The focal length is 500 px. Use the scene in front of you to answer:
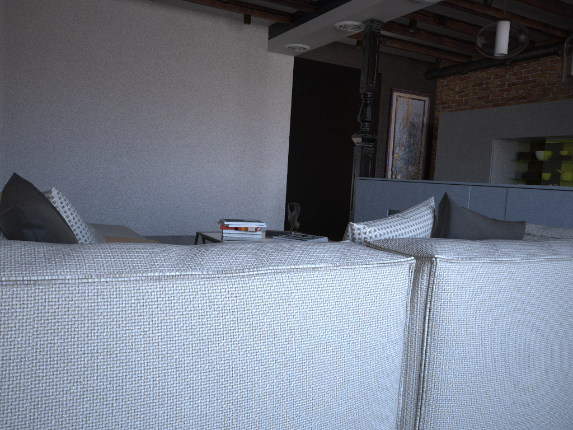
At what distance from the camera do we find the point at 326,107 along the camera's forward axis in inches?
343

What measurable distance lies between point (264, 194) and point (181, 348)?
19.2ft

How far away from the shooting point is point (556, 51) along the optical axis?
19.2 feet

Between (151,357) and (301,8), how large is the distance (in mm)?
5187

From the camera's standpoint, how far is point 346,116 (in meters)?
8.19

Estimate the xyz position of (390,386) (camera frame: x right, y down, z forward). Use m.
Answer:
(0.22, 0.36, 1.07)

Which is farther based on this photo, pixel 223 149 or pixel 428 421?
pixel 223 149

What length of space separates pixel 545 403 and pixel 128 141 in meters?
5.31

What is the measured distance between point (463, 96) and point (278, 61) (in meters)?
2.91

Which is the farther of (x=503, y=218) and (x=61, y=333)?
(x=503, y=218)

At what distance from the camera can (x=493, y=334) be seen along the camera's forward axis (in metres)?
1.19

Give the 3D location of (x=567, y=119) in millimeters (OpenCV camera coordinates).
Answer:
(3004, -1054, 5302)

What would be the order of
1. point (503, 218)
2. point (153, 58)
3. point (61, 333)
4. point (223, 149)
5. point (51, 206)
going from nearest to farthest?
point (61, 333) → point (51, 206) → point (503, 218) → point (153, 58) → point (223, 149)

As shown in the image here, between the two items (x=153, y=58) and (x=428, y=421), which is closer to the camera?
(x=428, y=421)

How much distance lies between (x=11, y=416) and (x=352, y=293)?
0.62m

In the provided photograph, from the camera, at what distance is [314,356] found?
0.95 meters

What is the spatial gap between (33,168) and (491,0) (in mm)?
4905

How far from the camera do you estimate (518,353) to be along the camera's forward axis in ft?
4.02

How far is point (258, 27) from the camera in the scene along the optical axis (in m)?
6.38

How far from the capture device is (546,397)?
1.28 metres

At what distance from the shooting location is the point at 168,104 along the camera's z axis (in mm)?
5934

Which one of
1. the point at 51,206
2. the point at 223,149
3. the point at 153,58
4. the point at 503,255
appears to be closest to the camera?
the point at 503,255

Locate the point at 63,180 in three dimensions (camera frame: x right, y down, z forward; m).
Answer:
(-2.46, -0.42, 5.48)
